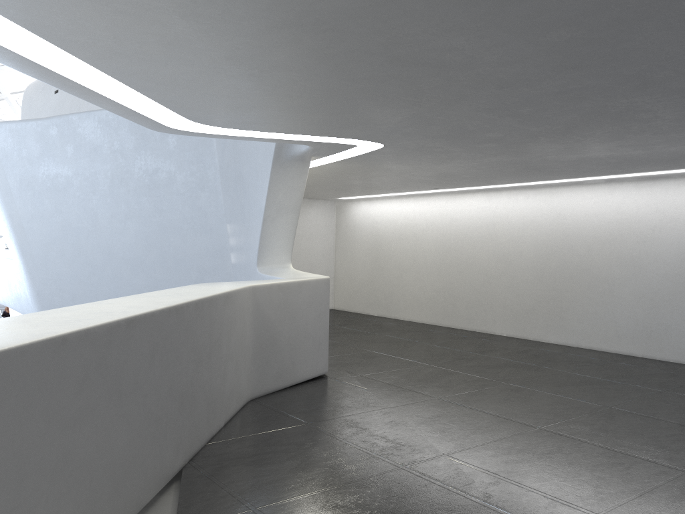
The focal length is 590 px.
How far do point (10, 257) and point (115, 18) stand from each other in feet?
59.0

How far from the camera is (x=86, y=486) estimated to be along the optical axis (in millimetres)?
4133

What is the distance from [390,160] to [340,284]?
10.3m

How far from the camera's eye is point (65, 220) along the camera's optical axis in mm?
16585

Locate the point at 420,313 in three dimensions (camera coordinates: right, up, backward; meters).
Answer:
(2.34, -1.70, -17.84)

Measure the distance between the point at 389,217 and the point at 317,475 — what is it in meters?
13.6

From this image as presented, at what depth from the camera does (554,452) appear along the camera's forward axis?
665cm

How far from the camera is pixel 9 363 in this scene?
3280mm

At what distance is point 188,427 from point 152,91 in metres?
3.42

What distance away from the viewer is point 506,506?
5230 mm

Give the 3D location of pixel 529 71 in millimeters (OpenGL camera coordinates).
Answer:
(1730, 1711, -5489)

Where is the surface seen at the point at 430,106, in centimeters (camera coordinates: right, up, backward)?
(101, 173, -684)

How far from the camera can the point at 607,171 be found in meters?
11.8

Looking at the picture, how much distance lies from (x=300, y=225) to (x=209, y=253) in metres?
6.14

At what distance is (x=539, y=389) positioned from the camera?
967cm

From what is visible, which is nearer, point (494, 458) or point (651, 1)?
point (651, 1)

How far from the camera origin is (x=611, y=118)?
7.20 meters

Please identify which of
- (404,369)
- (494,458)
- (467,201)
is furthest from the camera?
(467,201)

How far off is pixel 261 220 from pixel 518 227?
707cm

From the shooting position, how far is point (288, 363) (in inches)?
370

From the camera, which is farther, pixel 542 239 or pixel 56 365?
pixel 542 239

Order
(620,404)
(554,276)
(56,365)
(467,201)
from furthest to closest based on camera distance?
(467,201)
(554,276)
(620,404)
(56,365)

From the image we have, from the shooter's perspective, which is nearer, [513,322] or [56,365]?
[56,365]
